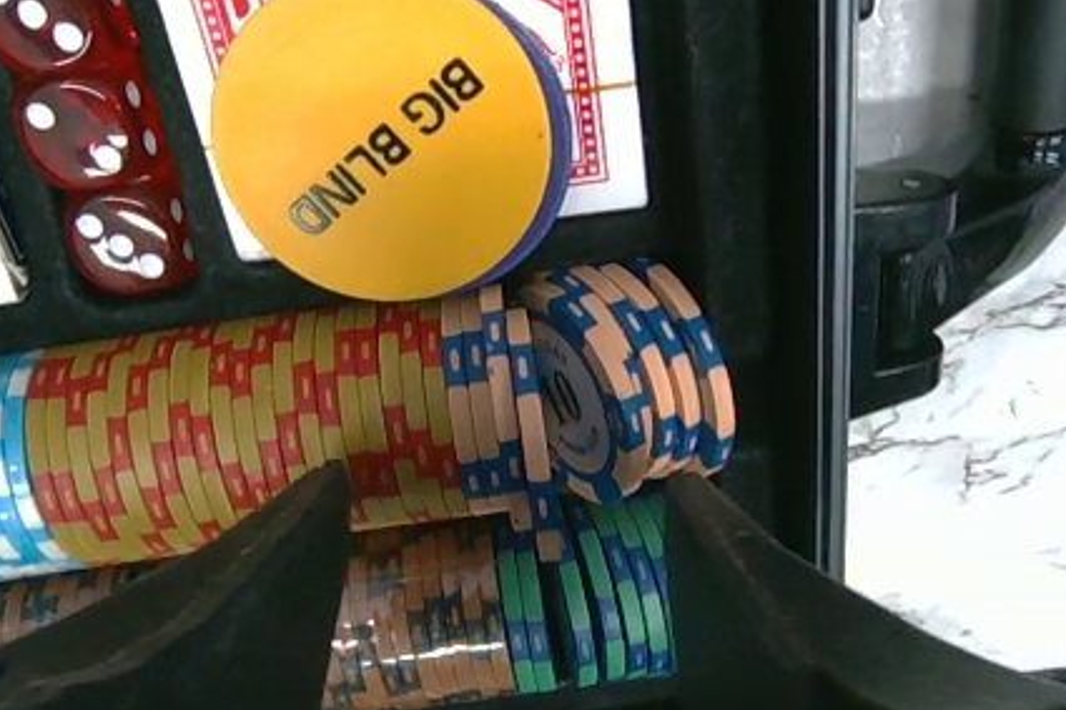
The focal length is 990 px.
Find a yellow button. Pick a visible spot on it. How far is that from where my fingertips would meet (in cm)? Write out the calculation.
Where the fingertips would meet: pixel (506, 495), depth ≈ 14.9 cm
Yellow button: pixel (382, 134), depth ≈ 13.7 cm
Forward = object depth − fingertip depth = 13.7 − 14.9 = -1.2 cm
Right of the fingertips ≈ -1.7 cm
Down from the fingertips ≈ -5.2 cm
Distance = √(forward² + right² + down²) = √((-1.2)² + (-1.7)² + (-5.2)²) = 5.6 cm
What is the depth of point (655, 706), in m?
0.200
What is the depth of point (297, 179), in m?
0.140
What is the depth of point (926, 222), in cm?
14.1
